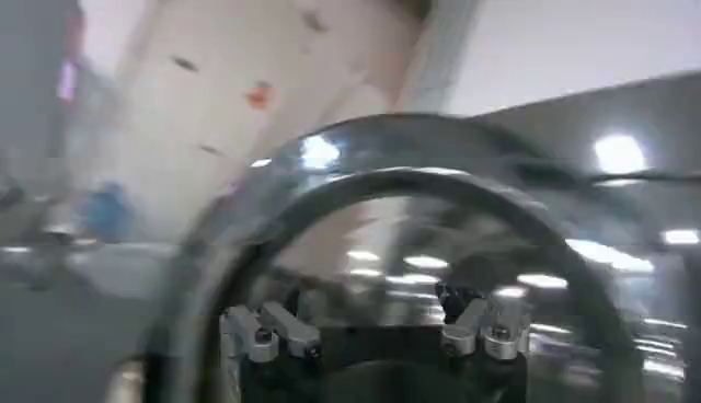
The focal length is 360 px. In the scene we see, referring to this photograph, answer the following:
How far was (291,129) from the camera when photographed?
1.661 meters

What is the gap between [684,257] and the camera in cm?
37.8

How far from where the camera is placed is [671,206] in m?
0.397

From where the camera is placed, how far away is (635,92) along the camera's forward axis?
465 mm

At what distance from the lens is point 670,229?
392 millimetres

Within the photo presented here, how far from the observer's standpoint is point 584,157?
19.23 inches
